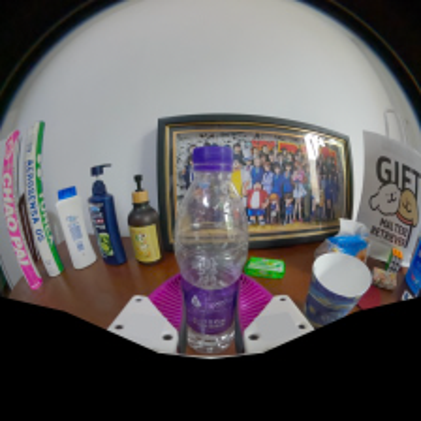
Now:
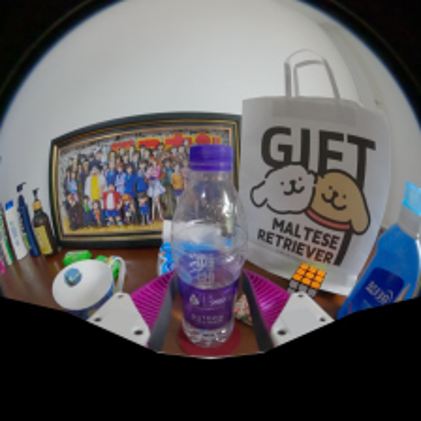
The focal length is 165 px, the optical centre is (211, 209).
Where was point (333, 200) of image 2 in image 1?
[407, 206]
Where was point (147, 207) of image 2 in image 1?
[291, 208]
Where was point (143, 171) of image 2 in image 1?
[290, 174]
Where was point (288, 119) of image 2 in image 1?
[389, 153]
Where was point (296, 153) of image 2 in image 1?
[393, 176]
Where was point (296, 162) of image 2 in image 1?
[393, 182]
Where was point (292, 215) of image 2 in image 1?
[390, 215]
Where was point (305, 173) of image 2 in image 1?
[397, 189]
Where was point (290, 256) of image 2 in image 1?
[386, 244]
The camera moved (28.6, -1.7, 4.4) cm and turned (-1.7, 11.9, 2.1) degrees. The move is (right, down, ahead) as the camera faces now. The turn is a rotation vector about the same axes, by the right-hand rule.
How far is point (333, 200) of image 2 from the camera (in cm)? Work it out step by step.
In image 1: (407, 206)
Lens distortion: too large to triangulate
Depth ~ 20.5 cm
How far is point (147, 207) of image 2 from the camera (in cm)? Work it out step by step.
In image 1: (291, 208)
Lens distortion: too large to triangulate
Depth ~ 39.5 cm
